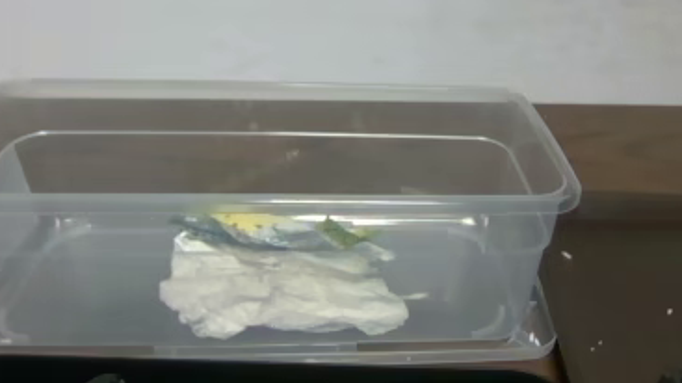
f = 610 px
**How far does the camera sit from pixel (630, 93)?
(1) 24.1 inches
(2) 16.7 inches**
(1)

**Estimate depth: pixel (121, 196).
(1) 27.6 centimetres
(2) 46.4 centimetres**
(1)

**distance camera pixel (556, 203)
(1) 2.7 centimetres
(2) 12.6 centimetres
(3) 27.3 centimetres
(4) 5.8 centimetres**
(3)

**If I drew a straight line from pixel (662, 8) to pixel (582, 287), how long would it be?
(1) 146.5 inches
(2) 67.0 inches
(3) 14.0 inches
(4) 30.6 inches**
(3)

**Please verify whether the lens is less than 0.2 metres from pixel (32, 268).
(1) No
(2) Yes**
(1)

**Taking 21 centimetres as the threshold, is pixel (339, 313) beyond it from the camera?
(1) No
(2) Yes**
(2)

